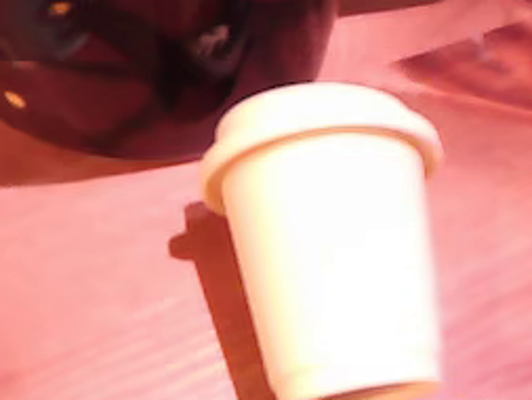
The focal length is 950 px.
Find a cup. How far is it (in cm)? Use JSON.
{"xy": [312, 169], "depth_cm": 13.1}
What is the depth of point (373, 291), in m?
0.131
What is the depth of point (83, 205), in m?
0.157
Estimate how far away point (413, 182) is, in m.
0.139
